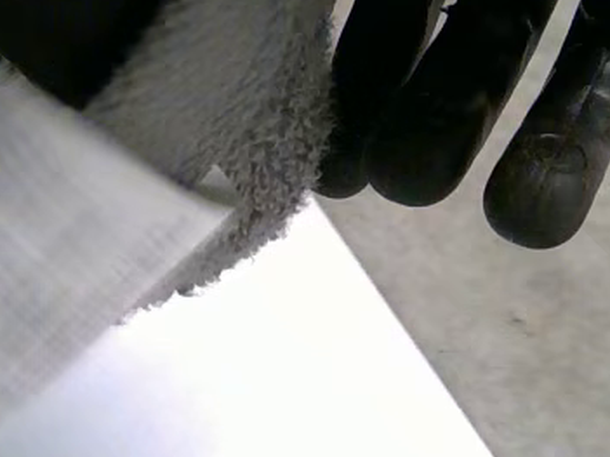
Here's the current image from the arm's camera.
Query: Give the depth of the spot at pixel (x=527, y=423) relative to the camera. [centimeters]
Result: The depth is 70.0 centimeters.
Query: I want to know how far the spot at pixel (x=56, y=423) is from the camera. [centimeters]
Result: Depth: 37.9 centimeters.
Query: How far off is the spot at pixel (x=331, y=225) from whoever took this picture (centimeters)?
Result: The camera is 75.5 centimeters from the spot at pixel (x=331, y=225).
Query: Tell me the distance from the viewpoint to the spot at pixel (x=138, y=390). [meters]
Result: It's roughly 0.432 meters from the lens.
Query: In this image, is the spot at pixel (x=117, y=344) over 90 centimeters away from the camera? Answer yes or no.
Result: No
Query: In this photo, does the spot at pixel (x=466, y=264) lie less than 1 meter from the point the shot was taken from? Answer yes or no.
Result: Yes
